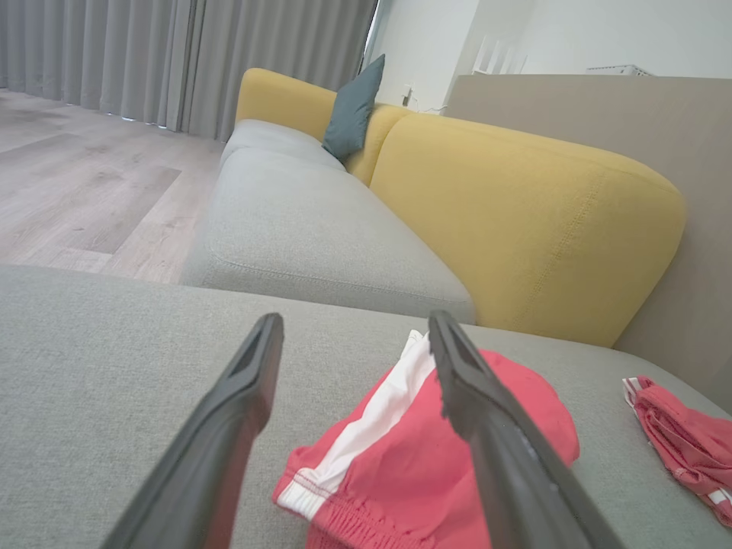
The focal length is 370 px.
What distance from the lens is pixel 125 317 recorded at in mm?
338

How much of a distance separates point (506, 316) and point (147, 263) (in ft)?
3.435

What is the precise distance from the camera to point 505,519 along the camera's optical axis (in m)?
0.059

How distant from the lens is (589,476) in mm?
317

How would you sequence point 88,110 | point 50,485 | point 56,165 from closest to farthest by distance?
1. point 50,485
2. point 56,165
3. point 88,110

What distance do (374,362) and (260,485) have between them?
17.7cm

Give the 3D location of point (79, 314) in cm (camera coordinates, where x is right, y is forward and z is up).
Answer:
(-26.1, 32.4, -3.6)

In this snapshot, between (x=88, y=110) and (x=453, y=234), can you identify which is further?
(x=88, y=110)

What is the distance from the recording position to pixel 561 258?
2.275ft

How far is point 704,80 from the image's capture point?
78.7cm

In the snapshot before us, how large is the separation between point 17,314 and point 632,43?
1739 millimetres

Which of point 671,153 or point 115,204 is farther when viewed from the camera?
point 115,204

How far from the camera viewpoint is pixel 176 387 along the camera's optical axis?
10.79 inches

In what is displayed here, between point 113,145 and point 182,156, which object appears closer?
point 113,145

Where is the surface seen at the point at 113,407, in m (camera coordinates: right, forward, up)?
(-0.174, 0.243, -0.092)

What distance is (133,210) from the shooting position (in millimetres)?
1473

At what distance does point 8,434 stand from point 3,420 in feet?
0.044

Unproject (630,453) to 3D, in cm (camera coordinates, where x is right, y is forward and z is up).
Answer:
(26.6, 36.6, -18.0)

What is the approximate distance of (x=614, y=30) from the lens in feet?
4.402

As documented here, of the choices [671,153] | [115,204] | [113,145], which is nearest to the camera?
[671,153]

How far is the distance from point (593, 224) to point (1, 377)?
80.2cm

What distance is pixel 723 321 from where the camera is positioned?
68.2 centimetres

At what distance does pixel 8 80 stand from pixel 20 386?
404.9cm
